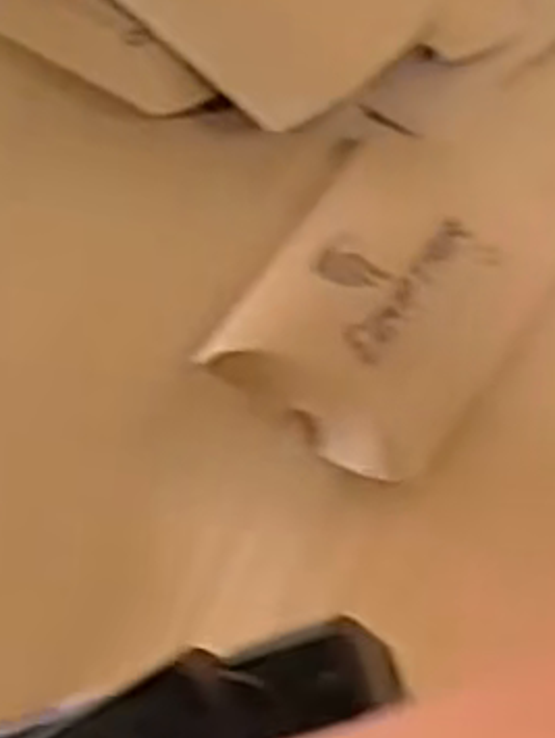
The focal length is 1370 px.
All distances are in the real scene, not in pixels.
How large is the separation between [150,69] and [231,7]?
0.088 feet

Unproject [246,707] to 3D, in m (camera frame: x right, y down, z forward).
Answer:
(-0.005, 0.049, 0.196)

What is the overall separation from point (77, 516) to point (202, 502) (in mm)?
27

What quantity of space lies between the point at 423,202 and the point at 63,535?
0.380ft

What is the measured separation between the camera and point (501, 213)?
33.0cm

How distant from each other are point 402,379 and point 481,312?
0.088 ft

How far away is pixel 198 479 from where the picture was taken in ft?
0.993

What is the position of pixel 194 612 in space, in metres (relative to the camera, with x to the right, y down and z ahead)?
(-0.017, 0.051, 0.284)

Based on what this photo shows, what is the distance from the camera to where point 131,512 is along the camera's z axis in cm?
29.9

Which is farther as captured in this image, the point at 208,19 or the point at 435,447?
the point at 208,19

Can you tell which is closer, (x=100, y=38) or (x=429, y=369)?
(x=429, y=369)

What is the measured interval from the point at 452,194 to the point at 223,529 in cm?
10.0

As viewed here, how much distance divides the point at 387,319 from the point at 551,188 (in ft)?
0.199

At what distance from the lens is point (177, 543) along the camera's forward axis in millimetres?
294

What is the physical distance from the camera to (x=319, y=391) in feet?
0.993

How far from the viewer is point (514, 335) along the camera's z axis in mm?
312

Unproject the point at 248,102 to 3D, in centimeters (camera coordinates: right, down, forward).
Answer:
(-0.7, -6.4, 34.0)

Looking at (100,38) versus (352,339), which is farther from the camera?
(100,38)

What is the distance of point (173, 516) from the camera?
11.72 inches

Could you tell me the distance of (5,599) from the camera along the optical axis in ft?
0.930

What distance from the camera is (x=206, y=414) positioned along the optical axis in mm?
311
